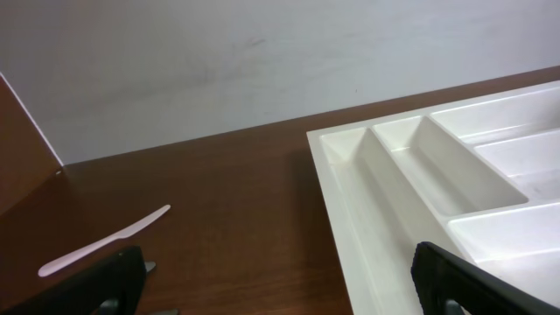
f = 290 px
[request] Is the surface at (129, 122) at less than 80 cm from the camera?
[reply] yes
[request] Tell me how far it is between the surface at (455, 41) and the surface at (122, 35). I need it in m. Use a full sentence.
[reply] The distance from the surface at (455, 41) to the surface at (122, 35) is 0.641 m.
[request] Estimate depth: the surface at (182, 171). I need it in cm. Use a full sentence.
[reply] The camera sees the surface at (182, 171) at a depth of 52.1 cm.
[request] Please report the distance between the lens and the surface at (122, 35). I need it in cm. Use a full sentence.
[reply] The surface at (122, 35) sits 53.7 cm from the camera.
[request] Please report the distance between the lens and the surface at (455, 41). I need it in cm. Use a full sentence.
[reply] Measured from the camera, the surface at (455, 41) is 54.5 cm away.
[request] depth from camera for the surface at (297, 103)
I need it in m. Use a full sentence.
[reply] The surface at (297, 103) appears at a camera distance of 0.602 m.
